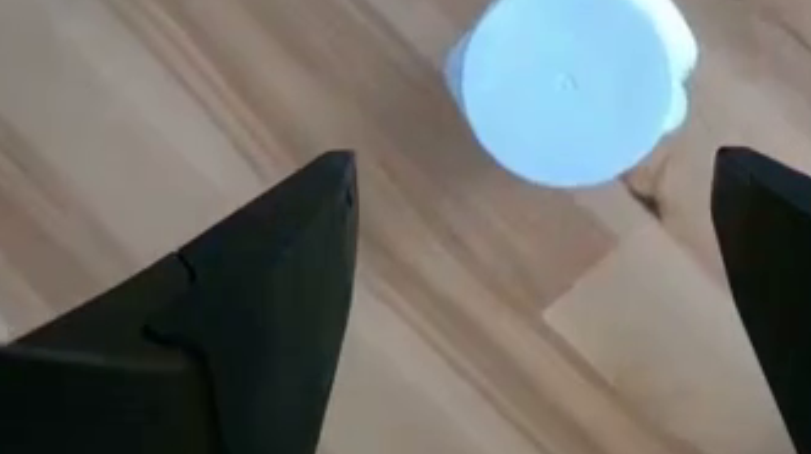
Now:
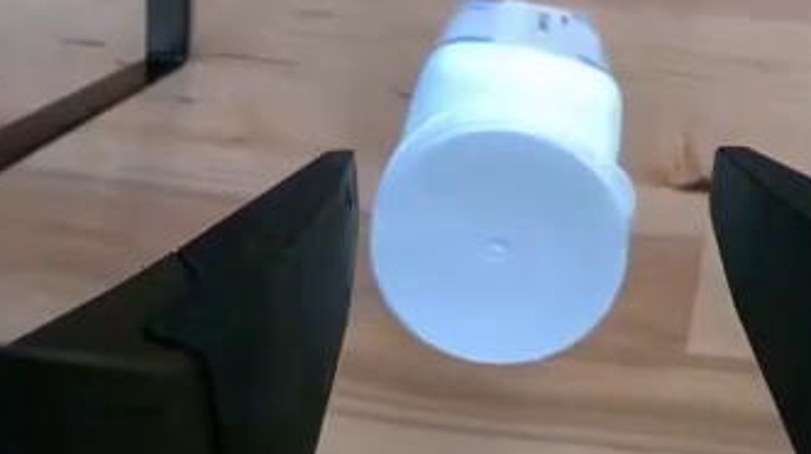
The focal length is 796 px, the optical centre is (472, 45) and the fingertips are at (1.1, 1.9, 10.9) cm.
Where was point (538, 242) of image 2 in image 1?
[594, 97]
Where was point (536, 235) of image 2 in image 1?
[597, 90]
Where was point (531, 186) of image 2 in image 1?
[620, 55]
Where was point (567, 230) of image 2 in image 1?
[624, 96]
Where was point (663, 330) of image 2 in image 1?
[534, 286]
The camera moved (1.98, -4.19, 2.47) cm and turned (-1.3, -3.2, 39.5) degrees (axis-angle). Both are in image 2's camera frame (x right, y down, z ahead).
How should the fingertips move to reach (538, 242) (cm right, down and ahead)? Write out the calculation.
Same point in image 1: (594, 97)
Lens distortion: small
Corrected for the turn = (594, 97) rotated by (1.3, 3.2, -39.5) degrees = (636, -24)
Disparity in y = -24 - 242 = -266 px
Pixels from centre = -24 - 45 = -69 px
Depth = (focal length * move down - pixels from centre * move ahead) / disparity = (796 * (-4.19) - (-69) * 2.47) / (-266) = (-3335.24 - (-170.43)) / (-266) = -3164.81 / (-266) = 11.9 cm
Right of the camera = (x - centre x) * depth / focal length = (538 - 472) * 11.9 / 796 = 1.0 cm
Down from the camera = (y - centre y) * depth / focal length = (242 - 45) * 11.9 / 796 = 2.9 cm
Offset = (right, down, depth) - fingertips = (1.0, 2.9, 11.9) - (1.1, 1.9, 10.9) = (-0.1, 1.0, 1.0) cm
Between the fingers? maybe
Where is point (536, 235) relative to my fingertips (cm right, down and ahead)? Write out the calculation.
Same point in image 1: (597, 90)
Lens distortion: small
Corrected for the turn = (597, 90) rotated by (1.3, 3.2, -39.5) degrees = (634, -32)
Disparity in y = -32 - 235 = -267 px
Pixels from centre = -32 - 45 = -77 px
Depth = (focal length * move down - pixels from centre * move ahead) / disparity = (796 * (-4.19) - (-77) * 2.47) / (-267) = (-3335.24 - (-190.19)) / (-267) = -3145.05 / (-267) = 11.8 cm
Right of the camera = (x - centre x) * depth / focal length = (536 - 472) * 11.8 / 796 = 0.9 cm
Down from the camera = (y - centre y) * depth / focal length = (235 - 45) * 11.8 / 796 = 2.8 cm
Offset = (right, down, depth) - fingertips = (0.9, 2.8, 11.8) - (1.1, 1.9, 10.9) = (-0.2, 0.9, 0.9) cm
Between the fingers? maybe
